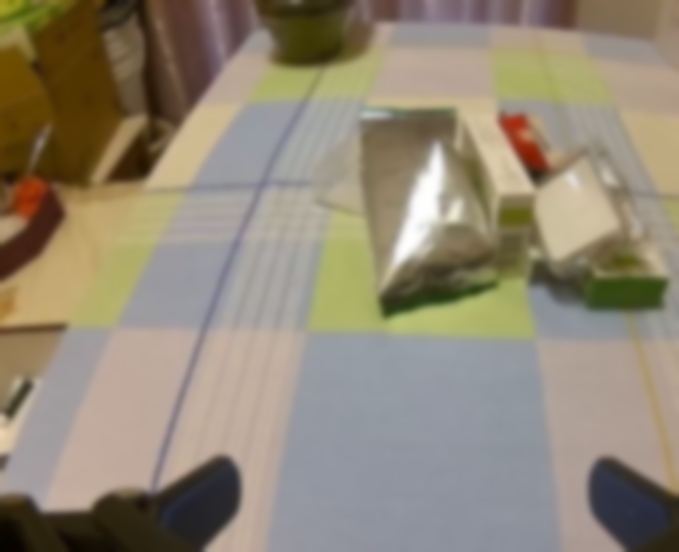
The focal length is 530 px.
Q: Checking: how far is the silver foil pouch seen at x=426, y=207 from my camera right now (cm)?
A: About 35.2 centimetres from the camera.
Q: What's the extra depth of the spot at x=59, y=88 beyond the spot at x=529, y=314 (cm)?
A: About 70.3 centimetres.
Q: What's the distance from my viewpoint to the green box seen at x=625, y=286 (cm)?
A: Roughly 31.3 centimetres from the viewpoint.
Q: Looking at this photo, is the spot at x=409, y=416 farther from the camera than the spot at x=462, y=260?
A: nope
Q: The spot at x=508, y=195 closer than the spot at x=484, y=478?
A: nope
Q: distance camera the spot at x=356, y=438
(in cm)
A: 28.3 centimetres from the camera.
